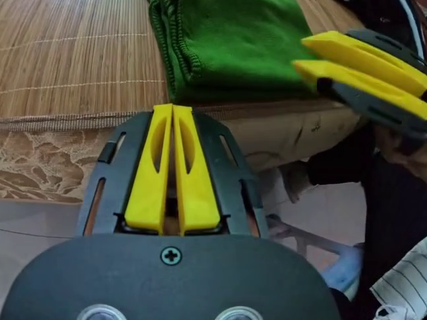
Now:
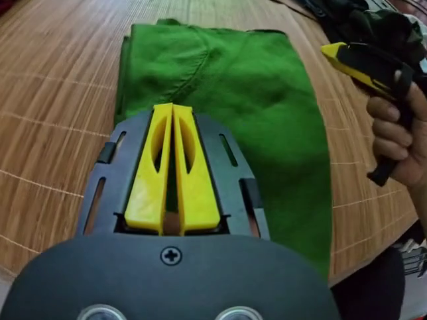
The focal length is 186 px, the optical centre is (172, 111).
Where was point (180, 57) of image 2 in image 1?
out of view
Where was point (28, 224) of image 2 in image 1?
[92, 64]
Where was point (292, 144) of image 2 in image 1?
out of view
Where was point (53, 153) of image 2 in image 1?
[102, 16]
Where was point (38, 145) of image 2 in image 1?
[86, 15]
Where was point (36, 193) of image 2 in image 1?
[95, 42]
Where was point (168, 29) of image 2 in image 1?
out of view
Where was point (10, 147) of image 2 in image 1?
[58, 24]
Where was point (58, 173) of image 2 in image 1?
[111, 26]
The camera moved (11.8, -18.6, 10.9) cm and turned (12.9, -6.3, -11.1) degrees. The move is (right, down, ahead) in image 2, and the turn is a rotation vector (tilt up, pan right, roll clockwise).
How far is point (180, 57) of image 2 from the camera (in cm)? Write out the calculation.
Match in image 1: out of view, so can't triangulate
Depth by eye ≈ 31.1 cm
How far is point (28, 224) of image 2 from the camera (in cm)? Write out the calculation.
Match in image 1: (92, 64)
Lens distortion: too large to triangulate
Depth by eye ≈ 18.3 cm
